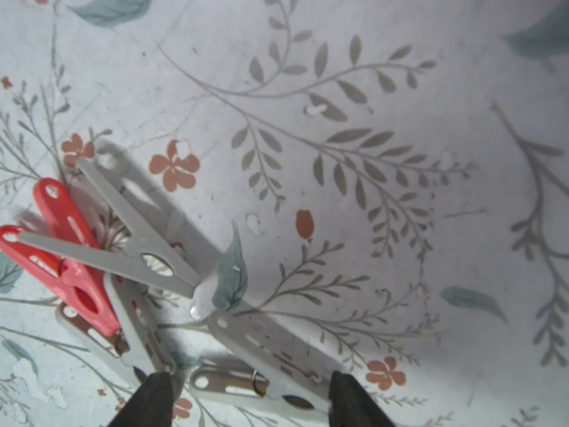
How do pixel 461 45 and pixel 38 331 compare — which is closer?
pixel 461 45

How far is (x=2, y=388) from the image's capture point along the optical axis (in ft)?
0.40

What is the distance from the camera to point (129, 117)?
95 millimetres

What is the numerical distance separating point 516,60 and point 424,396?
0.11 m

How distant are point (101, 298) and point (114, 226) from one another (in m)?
0.03

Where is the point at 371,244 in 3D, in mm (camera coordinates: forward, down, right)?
(103, 10, 29)

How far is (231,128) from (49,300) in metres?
0.10

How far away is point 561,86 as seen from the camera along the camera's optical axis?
0.09 meters

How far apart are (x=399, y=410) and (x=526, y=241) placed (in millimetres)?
72

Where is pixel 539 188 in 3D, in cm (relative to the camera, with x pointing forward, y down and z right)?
(9.9, -0.7, 7.6)

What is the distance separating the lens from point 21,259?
0.09 m

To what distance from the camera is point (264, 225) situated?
10.2 centimetres

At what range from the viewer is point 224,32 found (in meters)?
0.09

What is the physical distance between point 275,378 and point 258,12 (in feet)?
0.38

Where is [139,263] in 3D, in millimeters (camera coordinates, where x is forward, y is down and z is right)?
(89, 15, -47)

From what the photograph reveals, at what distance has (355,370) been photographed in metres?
0.11

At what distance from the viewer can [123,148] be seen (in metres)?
0.10

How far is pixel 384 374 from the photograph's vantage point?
0.11 meters

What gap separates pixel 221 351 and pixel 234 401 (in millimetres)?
22

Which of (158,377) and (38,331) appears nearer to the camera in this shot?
(158,377)

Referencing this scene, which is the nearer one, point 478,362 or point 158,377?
point 158,377
